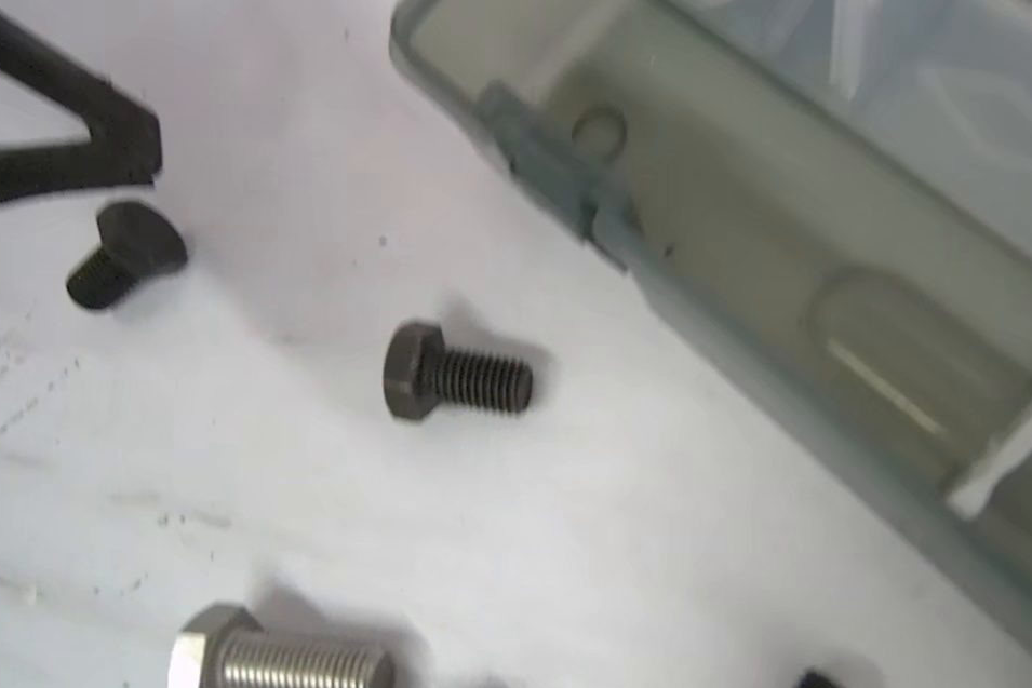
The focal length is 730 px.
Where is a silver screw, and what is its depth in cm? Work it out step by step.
Pixel: (230, 666)
Endpoints: (171, 661), (392, 661)
Size in pixels = 392 - 171 = 221 px
Physical size ≈ 5.2 cm
Depth = focal length * physical size / size in pixels = 730 * 5.2 / 221 = 17.2 cm
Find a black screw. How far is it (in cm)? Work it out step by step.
Pixel: (137, 252)
Endpoints: (68, 277), (170, 223)
Size in pixels = sqrt((170 - 68)^2 + (277 - 223)^2) = 115 px
Physical size ≈ 3.4 cm
Depth = focal length * physical size / size in pixels = 730 * 3.4 / 115 = 21.6 cm
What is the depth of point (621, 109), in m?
0.193
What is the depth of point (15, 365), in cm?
23.9
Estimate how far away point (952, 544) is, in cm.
11.2
